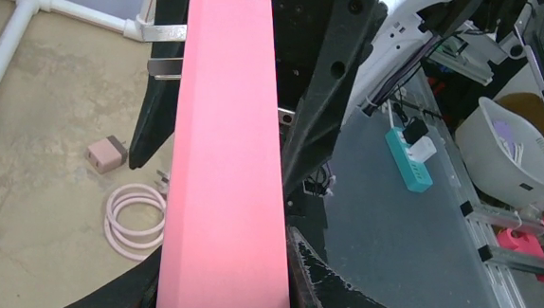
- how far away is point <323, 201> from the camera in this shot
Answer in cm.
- 75.0 centimetres
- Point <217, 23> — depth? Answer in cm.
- 14.2 centimetres
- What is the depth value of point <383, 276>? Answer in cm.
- 70.3 centimetres
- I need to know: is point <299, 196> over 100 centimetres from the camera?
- No
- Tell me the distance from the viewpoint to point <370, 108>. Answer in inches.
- 38.9 inches
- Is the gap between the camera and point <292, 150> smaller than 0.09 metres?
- No
